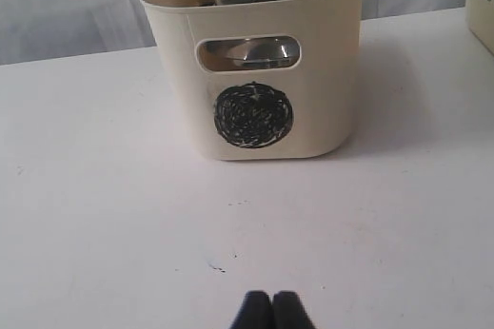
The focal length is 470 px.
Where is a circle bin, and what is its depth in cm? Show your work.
Location: (258, 79)
Opposite edges: (172, 77), (356, 77)
Span in the image = 356 - 172 = 184 px
Physical span ≈ 15.3 cm
Depth = focal length · physical span / span in the image = 470 · 15.3 / 184 = 39.1 cm
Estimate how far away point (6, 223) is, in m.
0.402
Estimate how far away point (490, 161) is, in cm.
39.4
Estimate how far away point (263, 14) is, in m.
0.327
